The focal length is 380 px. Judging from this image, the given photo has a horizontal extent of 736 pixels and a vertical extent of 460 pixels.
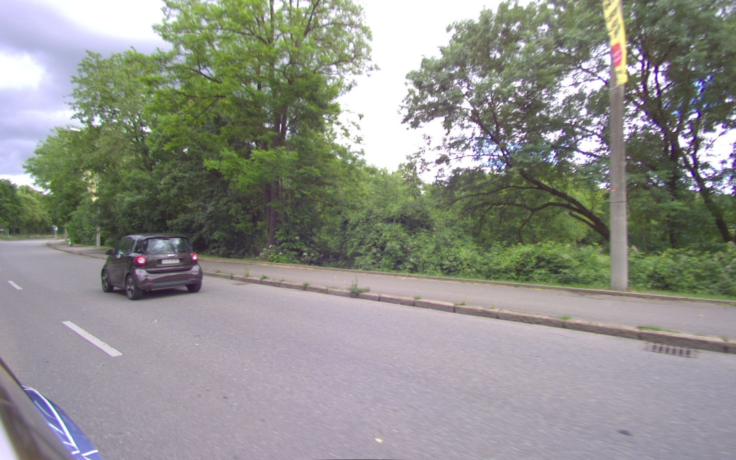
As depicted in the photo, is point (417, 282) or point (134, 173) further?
point (134, 173)

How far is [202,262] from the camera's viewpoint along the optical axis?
8693 mm

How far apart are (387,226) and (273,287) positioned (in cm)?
464

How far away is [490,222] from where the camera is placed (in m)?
25.9

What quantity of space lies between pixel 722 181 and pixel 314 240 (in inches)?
694

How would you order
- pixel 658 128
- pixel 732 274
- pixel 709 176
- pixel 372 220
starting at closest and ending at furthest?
pixel 732 274, pixel 372 220, pixel 658 128, pixel 709 176

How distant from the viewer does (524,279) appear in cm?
1027

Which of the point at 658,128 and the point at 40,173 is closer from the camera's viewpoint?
the point at 658,128

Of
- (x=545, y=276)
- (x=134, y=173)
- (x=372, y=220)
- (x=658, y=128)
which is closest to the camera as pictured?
(x=545, y=276)

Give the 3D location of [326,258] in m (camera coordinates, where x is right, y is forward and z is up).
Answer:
(-1.60, 16.89, -1.29)

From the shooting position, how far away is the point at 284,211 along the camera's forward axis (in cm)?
1545

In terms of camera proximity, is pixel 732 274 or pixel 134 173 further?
pixel 134 173

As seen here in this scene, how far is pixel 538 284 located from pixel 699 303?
2.71 m

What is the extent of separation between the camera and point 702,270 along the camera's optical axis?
850 centimetres

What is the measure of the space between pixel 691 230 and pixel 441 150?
1280cm

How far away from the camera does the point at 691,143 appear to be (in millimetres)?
15645

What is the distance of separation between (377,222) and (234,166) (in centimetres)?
568

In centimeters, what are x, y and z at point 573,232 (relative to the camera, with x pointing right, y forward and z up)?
(1254, 2272, -19)

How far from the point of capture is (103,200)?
108ft

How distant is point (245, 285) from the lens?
440 inches

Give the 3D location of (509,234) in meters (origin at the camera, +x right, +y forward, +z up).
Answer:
(9.04, 23.45, -0.34)

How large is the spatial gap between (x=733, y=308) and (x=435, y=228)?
6.45 meters

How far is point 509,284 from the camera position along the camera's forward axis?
8.95m
